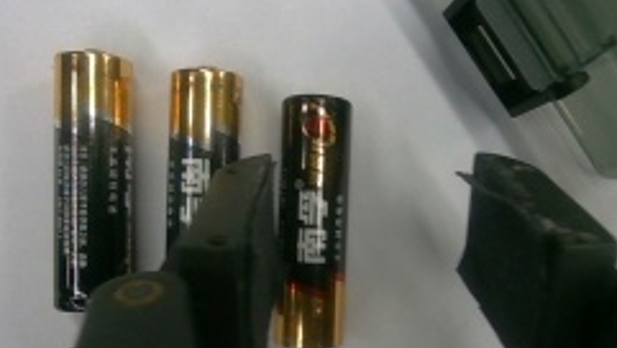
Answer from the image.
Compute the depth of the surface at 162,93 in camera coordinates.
119 mm
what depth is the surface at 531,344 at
76 mm
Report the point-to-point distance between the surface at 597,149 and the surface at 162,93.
91 mm
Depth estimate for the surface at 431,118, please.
121 mm
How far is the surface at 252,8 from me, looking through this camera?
120 mm
